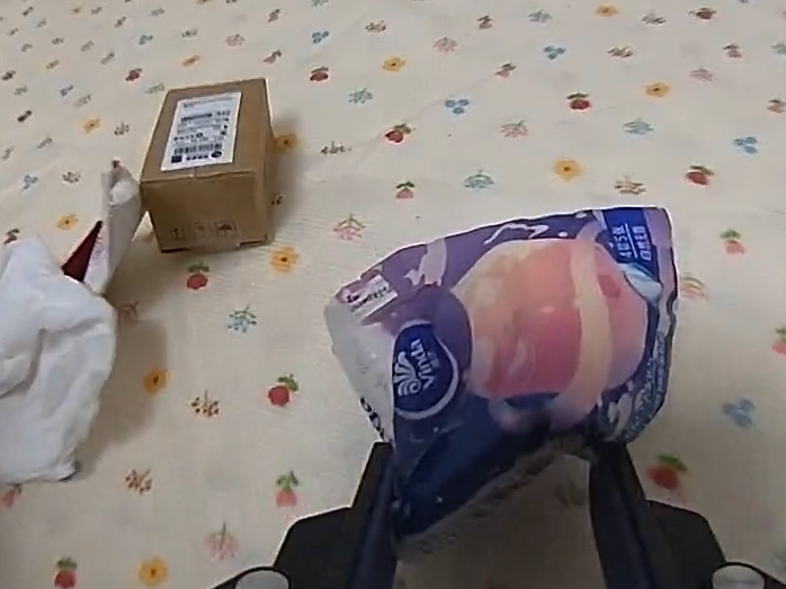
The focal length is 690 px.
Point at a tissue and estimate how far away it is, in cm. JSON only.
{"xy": [494, 348], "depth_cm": 10.0}
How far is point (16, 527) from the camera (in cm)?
13.7
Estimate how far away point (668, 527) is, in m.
0.089
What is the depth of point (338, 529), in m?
0.092
